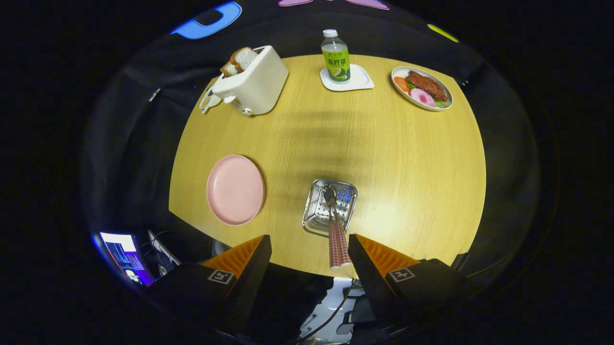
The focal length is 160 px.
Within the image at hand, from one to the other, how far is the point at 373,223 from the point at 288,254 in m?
0.219

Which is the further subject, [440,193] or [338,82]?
[338,82]

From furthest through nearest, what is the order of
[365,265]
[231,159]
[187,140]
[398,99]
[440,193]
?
1. [187,140]
2. [231,159]
3. [398,99]
4. [440,193]
5. [365,265]

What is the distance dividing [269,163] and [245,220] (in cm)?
18.0

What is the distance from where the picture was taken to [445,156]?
0.867 ft

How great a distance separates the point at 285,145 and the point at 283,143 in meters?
0.010

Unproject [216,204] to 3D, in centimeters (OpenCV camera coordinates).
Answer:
(-27.9, 8.6, 39.6)

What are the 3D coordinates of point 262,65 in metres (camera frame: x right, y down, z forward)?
(-0.120, -0.320, 0.274)

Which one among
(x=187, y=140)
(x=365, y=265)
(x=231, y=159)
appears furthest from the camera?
(x=187, y=140)

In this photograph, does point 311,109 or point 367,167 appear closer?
point 367,167

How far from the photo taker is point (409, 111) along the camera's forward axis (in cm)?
29.9

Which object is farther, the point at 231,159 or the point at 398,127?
the point at 231,159

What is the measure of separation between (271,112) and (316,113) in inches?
5.25

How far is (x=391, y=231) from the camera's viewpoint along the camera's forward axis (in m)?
0.287

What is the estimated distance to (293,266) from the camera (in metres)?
0.333

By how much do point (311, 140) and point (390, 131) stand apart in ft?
0.613

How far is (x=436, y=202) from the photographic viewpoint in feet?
0.864

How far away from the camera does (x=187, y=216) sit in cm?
45.7

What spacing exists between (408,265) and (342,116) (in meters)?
0.363

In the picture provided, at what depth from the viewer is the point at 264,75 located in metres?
0.296

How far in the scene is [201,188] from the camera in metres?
0.444

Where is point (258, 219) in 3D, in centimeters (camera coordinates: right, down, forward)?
(-13.3, 11.9, 37.1)

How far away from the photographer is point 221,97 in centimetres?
28.7
